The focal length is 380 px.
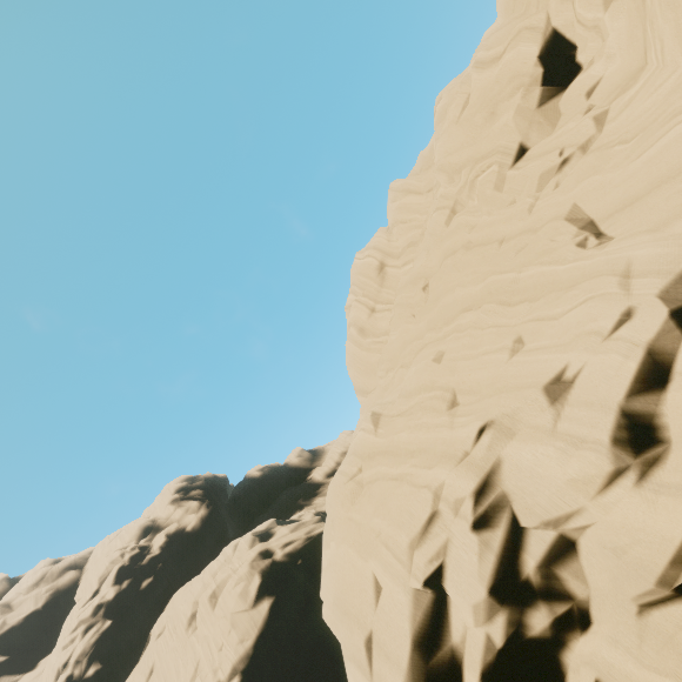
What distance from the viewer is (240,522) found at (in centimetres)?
7568

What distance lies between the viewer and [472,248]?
16.3 metres

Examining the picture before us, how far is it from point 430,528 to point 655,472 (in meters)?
4.94

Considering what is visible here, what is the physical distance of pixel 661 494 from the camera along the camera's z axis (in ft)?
23.6

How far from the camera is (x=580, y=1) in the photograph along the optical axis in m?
13.4

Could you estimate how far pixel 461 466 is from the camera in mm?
9306

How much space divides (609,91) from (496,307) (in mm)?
8901

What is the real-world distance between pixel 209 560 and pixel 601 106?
76.6 m

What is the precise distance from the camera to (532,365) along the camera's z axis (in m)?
10.1

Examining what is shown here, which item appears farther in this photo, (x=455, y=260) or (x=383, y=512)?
(x=455, y=260)

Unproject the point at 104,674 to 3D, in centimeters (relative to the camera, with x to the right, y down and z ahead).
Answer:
(-3139, 4427, 4926)

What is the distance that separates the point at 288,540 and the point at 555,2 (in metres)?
57.1

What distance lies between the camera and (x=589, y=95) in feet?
46.7

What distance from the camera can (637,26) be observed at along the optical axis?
1236 centimetres

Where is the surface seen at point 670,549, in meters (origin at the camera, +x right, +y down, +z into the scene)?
(5.96, 3.77, 6.72)

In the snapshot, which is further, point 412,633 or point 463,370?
point 463,370

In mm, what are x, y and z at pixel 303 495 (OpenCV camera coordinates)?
(-7511, 31767, 76689)

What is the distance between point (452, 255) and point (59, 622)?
288 ft

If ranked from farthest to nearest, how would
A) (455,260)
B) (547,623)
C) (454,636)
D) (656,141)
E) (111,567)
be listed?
(111,567) → (455,260) → (656,141) → (454,636) → (547,623)

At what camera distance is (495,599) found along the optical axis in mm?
8533

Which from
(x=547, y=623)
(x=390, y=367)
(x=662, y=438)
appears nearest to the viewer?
(x=662, y=438)

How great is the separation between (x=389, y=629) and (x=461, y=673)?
187 centimetres
